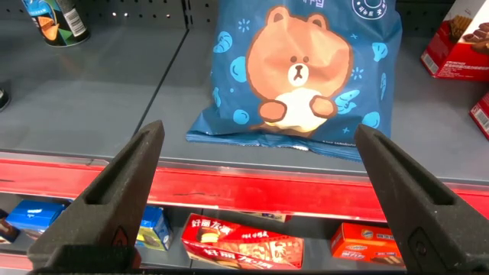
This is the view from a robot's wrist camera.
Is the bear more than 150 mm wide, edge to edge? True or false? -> False.
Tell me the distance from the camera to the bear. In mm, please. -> 174 mm.
